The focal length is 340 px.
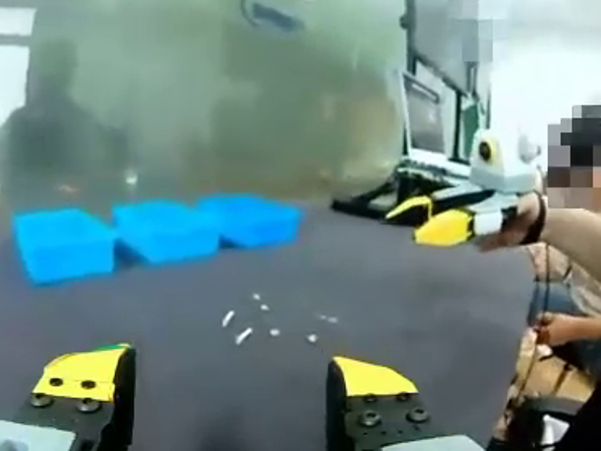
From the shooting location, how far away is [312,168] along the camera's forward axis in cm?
107.0

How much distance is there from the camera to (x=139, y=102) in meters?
0.618

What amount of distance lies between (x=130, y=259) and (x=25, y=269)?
0.150 metres

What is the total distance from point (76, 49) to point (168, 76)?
215 millimetres

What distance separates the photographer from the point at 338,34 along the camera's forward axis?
1029 millimetres

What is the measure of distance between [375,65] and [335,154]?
43.7cm

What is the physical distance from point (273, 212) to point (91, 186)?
36.9 centimetres

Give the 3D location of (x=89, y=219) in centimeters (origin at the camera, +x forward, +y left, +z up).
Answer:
(43.4, 30.7, 0.8)

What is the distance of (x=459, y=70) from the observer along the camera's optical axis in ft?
3.394

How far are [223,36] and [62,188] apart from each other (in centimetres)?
51.5

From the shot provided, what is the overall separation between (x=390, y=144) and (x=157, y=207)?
3.687ft

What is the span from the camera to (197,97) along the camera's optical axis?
71.8cm

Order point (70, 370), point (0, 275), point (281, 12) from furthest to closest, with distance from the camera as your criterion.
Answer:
1. point (281, 12)
2. point (0, 275)
3. point (70, 370)

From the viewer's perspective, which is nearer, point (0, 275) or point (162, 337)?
point (162, 337)

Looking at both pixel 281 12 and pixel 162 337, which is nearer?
pixel 162 337

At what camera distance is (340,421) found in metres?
0.079

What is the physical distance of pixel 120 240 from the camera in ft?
1.503

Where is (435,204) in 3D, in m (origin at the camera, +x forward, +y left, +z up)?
(0.361, -0.151, 0.022)

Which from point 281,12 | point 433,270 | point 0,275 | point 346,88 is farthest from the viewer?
point 346,88

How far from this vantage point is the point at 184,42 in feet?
2.151

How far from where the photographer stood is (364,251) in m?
0.592

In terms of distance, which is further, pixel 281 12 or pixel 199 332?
pixel 281 12

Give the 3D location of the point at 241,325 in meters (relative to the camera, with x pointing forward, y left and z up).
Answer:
(0.312, 0.054, -0.095)
